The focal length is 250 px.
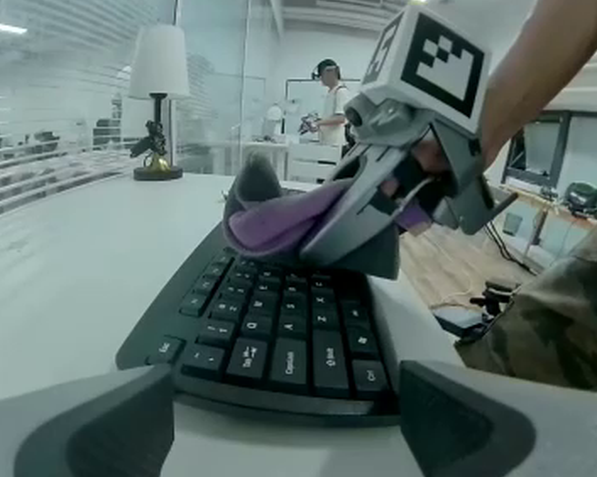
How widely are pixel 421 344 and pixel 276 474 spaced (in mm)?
121

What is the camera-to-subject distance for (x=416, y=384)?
68 mm

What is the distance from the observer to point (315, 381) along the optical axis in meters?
0.10

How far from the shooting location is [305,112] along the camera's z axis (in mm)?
3573

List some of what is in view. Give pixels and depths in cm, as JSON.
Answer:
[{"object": "cloth", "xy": [284, 220], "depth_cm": 17.4}]

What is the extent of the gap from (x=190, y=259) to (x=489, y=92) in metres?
0.26

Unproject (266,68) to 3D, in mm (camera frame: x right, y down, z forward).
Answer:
(-356, -1944, 2599)

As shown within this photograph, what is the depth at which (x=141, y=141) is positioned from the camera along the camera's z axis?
1.902ft

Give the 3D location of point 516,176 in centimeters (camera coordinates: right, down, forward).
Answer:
(290.8, -83.6, 278.1)

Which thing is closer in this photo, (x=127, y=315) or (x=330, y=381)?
(x=330, y=381)

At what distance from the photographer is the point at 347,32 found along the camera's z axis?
10.872ft

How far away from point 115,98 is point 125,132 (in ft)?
0.34

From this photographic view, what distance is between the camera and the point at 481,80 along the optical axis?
0.13 meters

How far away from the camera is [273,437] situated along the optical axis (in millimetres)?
94

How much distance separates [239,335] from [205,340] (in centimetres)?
1.8

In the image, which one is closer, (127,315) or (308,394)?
(308,394)

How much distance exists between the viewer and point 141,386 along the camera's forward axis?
0.06 metres
